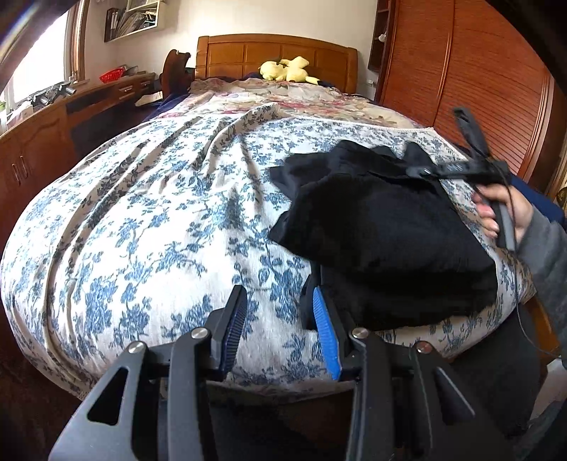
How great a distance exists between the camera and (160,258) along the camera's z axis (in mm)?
190

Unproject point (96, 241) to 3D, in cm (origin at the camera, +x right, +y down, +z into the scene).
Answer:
(-23.3, 0.7, 20.0)

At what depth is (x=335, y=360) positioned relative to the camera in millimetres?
65

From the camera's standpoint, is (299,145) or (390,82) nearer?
(299,145)

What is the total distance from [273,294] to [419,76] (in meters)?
1.66

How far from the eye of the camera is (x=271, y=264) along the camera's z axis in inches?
7.86

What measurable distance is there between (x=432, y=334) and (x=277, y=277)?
0.564 feet

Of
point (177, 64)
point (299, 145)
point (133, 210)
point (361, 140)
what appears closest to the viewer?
point (133, 210)

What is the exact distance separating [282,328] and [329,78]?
6.861 feet

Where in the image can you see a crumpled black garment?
[383, 227]

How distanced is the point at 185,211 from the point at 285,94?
1.40 m

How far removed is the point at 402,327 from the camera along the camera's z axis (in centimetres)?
16.9

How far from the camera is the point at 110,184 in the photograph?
0.31 m

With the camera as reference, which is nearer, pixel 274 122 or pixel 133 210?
pixel 133 210

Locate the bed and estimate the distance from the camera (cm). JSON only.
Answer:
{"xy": [142, 220], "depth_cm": 24.1}

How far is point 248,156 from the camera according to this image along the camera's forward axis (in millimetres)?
412

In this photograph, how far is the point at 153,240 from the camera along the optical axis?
211 mm

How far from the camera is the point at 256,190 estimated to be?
308 mm

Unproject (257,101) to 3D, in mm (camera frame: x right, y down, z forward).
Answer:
(-127, -694, 966)
